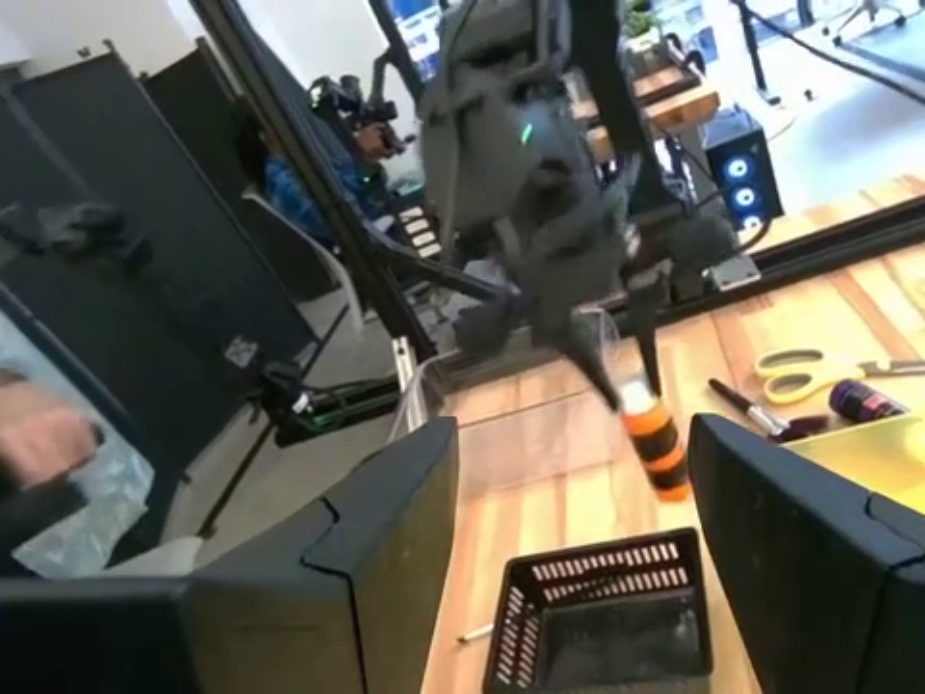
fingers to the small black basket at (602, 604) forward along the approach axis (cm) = 29.7
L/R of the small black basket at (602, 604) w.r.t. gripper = right
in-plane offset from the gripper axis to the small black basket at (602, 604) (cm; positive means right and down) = 4.6, 31.2
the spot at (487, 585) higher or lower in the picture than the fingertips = lower
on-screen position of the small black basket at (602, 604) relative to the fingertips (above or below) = below
